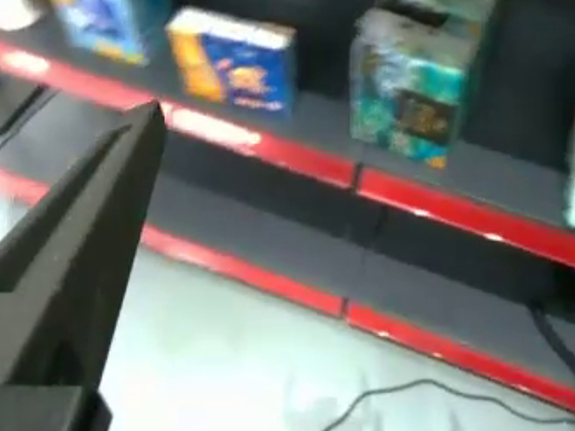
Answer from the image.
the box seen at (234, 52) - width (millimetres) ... 181
